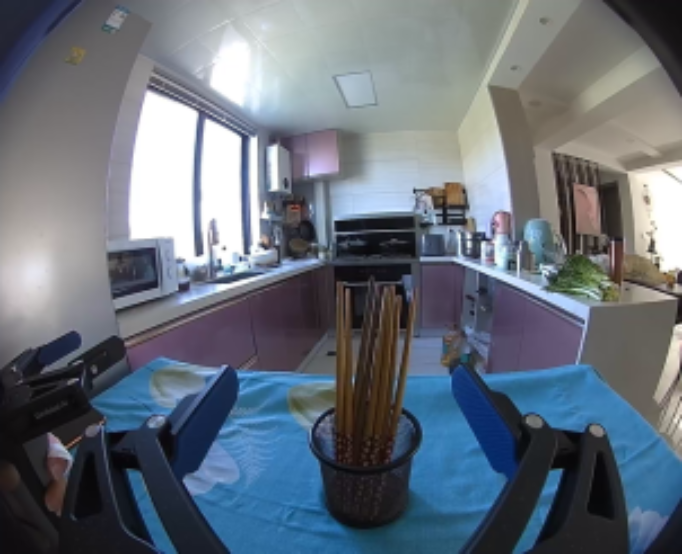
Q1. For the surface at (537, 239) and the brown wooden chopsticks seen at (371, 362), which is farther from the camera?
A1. surface at (537, 239)

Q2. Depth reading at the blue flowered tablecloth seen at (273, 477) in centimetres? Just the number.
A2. 23

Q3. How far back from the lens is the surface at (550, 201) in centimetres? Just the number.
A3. 236

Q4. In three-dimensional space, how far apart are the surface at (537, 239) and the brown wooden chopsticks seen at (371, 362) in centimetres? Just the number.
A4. 163

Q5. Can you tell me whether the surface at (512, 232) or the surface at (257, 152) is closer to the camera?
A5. surface at (512, 232)

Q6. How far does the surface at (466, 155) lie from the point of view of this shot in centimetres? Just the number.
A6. 230

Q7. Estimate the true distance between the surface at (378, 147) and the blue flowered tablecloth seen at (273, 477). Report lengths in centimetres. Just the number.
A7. 316

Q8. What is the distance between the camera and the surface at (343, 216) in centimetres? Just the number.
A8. 284

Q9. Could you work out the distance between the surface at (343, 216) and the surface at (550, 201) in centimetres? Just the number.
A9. 265

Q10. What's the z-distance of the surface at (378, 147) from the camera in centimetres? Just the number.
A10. 269

